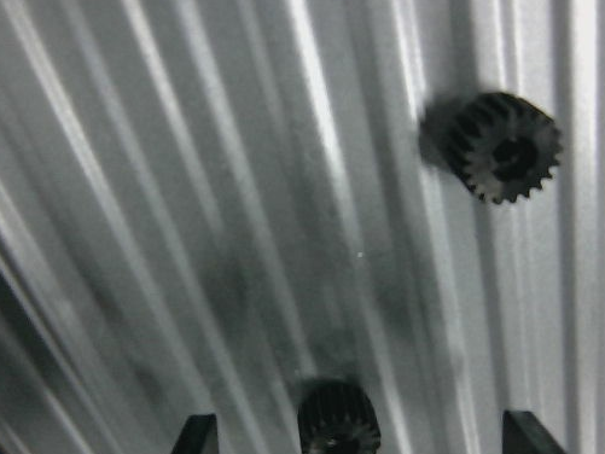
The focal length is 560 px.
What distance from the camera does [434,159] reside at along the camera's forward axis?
124 mm

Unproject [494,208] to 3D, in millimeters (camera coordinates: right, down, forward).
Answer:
(45, -4, 131)

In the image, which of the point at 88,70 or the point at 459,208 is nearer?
the point at 88,70

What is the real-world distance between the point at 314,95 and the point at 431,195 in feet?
0.118

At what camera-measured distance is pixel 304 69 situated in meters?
0.112

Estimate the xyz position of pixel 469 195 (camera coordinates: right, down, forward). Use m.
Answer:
(0.039, -0.007, 0.129)

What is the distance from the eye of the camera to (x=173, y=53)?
109 mm

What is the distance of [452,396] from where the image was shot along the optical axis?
0.520ft

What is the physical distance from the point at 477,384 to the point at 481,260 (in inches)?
1.64

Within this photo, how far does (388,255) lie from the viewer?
0.135 metres

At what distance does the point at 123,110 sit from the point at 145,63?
0.011 meters

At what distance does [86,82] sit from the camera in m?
0.110

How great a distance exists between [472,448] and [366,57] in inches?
4.87

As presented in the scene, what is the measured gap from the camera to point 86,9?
0.104m

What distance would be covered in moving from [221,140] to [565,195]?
3.21 inches

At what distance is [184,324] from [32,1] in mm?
77

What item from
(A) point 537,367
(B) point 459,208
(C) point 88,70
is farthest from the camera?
(A) point 537,367

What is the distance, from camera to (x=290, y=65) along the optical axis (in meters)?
0.112

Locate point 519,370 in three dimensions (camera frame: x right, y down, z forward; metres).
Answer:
(0.061, 0.040, 0.156)

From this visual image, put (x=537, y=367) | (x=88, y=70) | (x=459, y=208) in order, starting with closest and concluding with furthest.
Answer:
1. (x=88, y=70)
2. (x=459, y=208)
3. (x=537, y=367)

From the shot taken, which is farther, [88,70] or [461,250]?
[461,250]

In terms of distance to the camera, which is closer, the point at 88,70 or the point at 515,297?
the point at 88,70

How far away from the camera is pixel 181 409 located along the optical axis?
0.151 m
